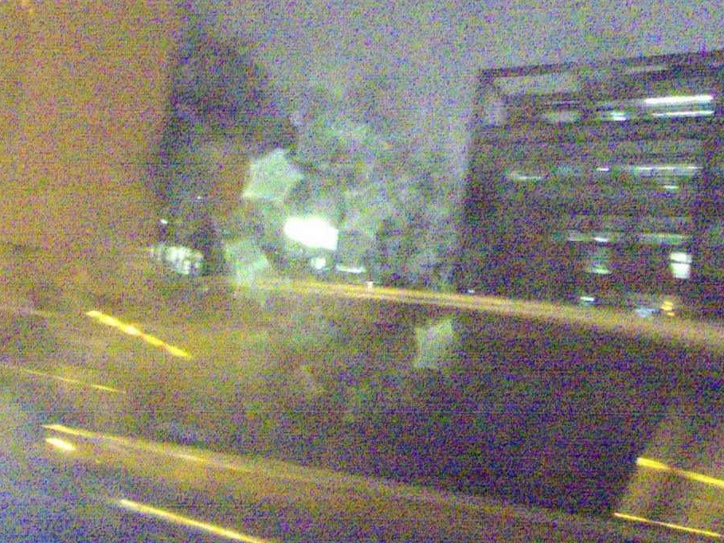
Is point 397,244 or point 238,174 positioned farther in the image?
point 397,244

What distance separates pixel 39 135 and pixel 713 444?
22.8 metres

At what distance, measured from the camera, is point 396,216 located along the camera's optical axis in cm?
4253

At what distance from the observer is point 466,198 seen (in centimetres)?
3951

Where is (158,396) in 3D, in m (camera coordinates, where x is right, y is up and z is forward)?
(-0.56, -0.33, 2.10)

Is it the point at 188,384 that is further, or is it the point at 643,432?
the point at 188,384

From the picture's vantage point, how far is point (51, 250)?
73.5 feet

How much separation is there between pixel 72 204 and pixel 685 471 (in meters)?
23.5

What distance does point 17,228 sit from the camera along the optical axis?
21.1 metres

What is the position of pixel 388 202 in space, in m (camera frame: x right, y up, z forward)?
(1.17, 3.29, 40.61)

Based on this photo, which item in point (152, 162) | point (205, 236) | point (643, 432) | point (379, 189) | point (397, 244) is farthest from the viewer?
point (379, 189)

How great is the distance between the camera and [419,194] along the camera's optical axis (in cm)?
3996

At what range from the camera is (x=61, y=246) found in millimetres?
22720

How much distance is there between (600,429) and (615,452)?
6 centimetres

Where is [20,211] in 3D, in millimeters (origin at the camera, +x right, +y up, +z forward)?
(-9647, 1718, 21189)

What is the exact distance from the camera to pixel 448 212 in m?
37.8

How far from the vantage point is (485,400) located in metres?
1.82

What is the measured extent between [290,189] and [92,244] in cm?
952

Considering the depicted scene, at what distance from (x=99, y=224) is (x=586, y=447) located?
2422 centimetres

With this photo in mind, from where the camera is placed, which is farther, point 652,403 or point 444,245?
point 444,245

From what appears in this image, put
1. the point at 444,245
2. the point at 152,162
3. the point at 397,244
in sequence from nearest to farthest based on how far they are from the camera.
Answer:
the point at 152,162, the point at 444,245, the point at 397,244

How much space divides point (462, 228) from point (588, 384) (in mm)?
35092

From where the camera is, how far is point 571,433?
1.76 metres
